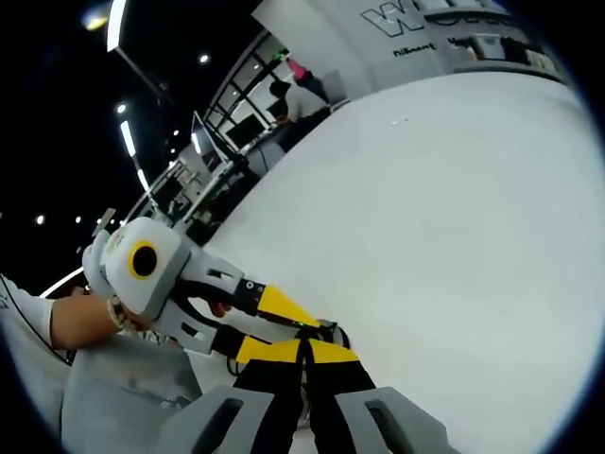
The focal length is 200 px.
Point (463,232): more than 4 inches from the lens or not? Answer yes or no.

yes

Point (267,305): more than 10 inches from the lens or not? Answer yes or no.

no

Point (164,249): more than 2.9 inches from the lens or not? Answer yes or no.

yes

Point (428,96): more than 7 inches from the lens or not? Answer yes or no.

yes

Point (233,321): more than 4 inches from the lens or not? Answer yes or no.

yes

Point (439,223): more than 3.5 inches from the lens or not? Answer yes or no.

yes

